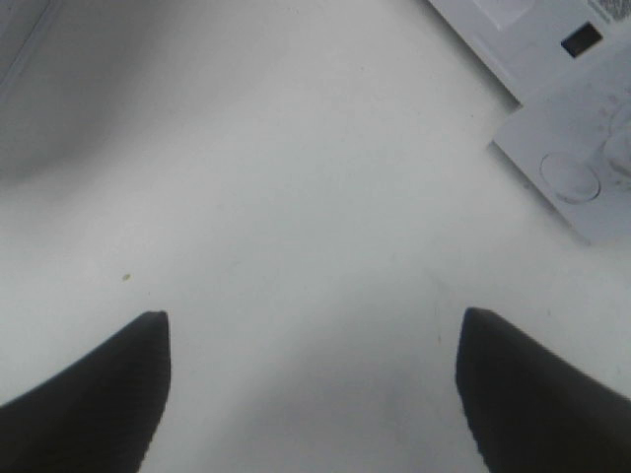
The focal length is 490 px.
Query: Which has the larger distance to the camera, pixel <343, 449> or pixel <503, 402>?
Result: pixel <343, 449>
Query: How far back from the lens is pixel <391, 20>? In metres, please.
Result: 0.344
Query: Looking at this photo, what's the depth of pixel <456, 77>? In metres, please.
Result: 0.344
Query: I'd like the distance from the camera to pixel <327, 226>. In metres, please.
Result: 0.304
